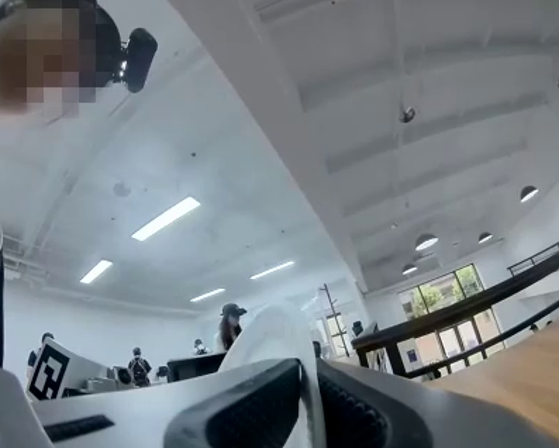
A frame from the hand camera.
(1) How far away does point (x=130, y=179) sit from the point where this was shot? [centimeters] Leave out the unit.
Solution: 302.9
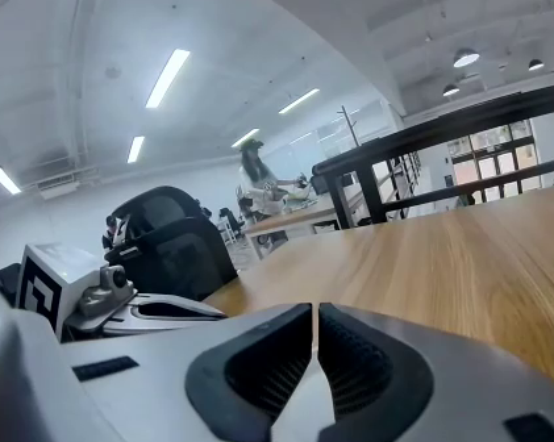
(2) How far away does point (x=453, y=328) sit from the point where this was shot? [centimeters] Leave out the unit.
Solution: 15.8
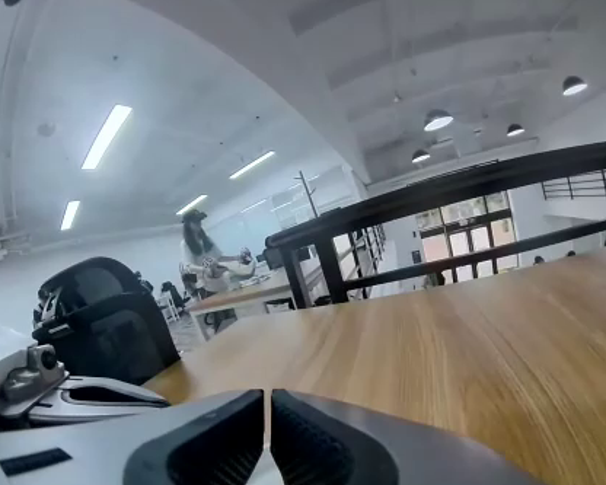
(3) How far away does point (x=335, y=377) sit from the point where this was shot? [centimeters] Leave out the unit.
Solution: 29.4
